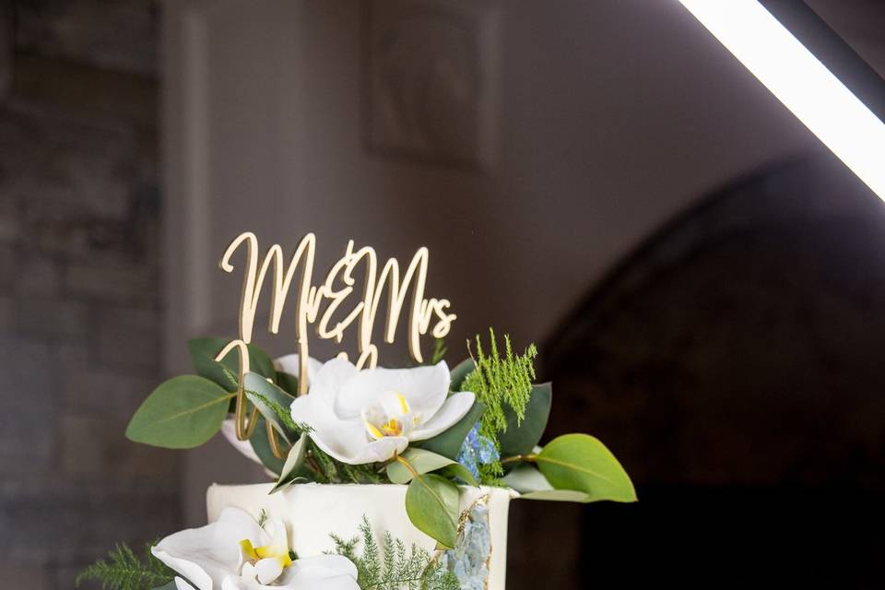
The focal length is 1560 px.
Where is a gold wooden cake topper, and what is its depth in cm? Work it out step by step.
Position in the image: (332, 309)
Edge pixels: (240, 318), (448, 300)
Apparent size = √((448 − 240)² + (318 − 300)²) = 209 px
True size ≈ 11.5 cm
Depth = focal length × true size ÷ apparent size = 1560 × 11.5 ÷ 209 = 85.8 cm
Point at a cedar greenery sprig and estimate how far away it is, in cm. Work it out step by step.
Position in the image: (500, 389)
Edge pixels: (490, 481), (505, 336)
Apparent size = √((505 − 490)² + (481 − 336)²) = 146 px
True size ≈ 7.7 cm
Depth = focal length × true size ÷ apparent size = 1560 × 7.7 ÷ 146 = 82.3 cm
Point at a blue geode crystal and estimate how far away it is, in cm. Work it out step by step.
Position in the image: (477, 451)
Edge pixels: (474, 477), (478, 422)
Apparent size = √((478 − 474)² + (477 − 422)²) = 55 px
True size ≈ 2.8 cm
Depth = focal length × true size ÷ apparent size = 1560 × 2.8 ÷ 55 = 79.4 cm
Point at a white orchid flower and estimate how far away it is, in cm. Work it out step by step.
Position in the image: (378, 408)
Edge pixels: (293, 418), (474, 397)
Apparent size = √((474 − 293)² + (418 − 397)²) = 182 px
True size ≈ 9.1 cm
Depth = focal length × true size ÷ apparent size = 1560 × 9.1 ÷ 182 = 78.0 cm
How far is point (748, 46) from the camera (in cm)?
71.7
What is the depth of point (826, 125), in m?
0.696
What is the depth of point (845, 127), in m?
0.689
